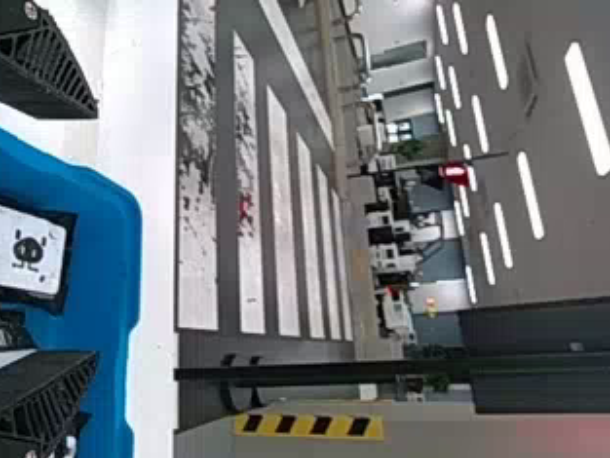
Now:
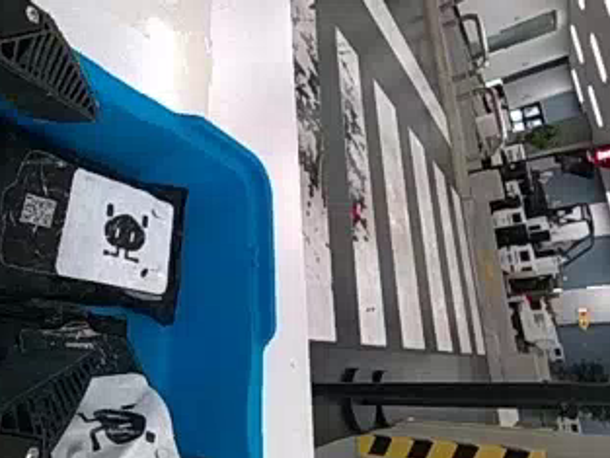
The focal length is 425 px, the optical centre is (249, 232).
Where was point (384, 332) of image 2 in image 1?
[263, 321]
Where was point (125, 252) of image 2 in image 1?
[28, 264]
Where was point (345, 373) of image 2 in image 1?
[224, 358]
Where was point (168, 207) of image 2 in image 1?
[62, 230]
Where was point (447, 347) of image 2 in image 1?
[319, 334]
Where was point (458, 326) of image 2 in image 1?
[331, 315]
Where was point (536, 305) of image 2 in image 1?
[396, 296]
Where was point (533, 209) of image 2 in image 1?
[398, 213]
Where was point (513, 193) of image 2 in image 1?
[384, 198]
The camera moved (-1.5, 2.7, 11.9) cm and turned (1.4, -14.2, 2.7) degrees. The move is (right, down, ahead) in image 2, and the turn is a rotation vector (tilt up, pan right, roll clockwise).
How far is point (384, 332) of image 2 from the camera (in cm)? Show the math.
Same point in image 1: (263, 321)
Lens distortion: small
Corrected for the turn = (263, 321) rotated by (-1.4, 14.2, -2.7) degrees = (377, 333)
Disparity in x = 377 − 384 = -7 px, too small to triangulate
Estimated depth ≈ 266.6 cm
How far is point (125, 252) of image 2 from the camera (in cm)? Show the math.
Same point in image 1: (28, 264)
Lens distortion: small
Corrected for the turn = (28, 264) rotated by (-1.4, 14.2, -2.7) degrees = (150, 278)
Disparity in y = 278 − 252 = 26 px
Pixels from centre = 278 − 232 = 46 px
Depth = (focal length × move down − pixels from centre × move ahead) ÷ disparity = (425 × 2.7 − 46 × 11.9) ÷ 26 = (1147.5 − 547.4) ÷ 26 = 600.1 ÷ 26 = 23.1 cm
